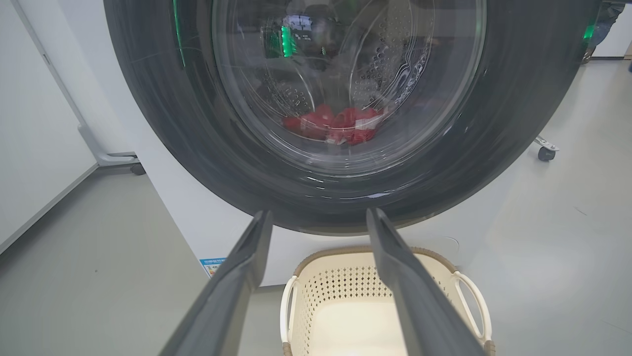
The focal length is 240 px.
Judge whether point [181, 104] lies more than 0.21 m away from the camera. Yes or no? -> yes
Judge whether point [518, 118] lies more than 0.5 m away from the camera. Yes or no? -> no
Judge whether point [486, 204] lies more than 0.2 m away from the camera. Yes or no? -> yes
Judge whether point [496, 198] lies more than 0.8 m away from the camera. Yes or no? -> no
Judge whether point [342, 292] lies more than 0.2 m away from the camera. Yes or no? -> yes
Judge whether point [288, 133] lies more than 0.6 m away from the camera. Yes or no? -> no
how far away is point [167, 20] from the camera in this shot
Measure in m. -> about 0.224 m
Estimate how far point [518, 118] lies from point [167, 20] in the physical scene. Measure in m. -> about 0.386 m
